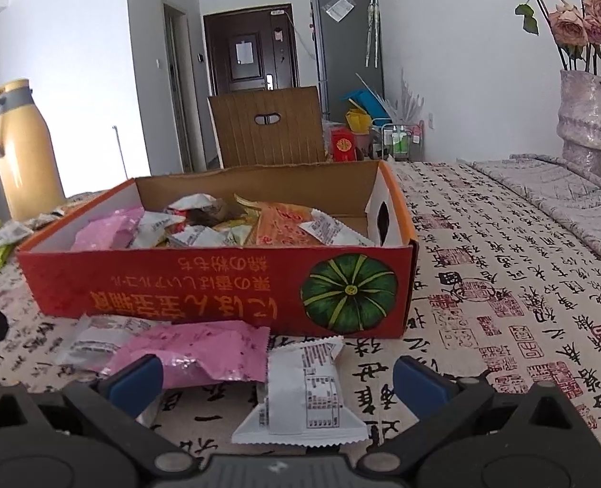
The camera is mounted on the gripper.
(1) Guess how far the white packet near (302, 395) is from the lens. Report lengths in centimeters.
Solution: 15.8 cm.
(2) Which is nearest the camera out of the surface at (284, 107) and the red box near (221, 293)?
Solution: The red box near (221, 293).
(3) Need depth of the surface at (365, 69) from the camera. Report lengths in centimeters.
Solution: 278.6 cm.
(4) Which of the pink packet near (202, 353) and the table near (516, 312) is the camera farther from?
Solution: The table.
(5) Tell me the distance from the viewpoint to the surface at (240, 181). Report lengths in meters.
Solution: 0.428 m.
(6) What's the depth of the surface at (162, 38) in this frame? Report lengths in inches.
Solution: 112.3 in.
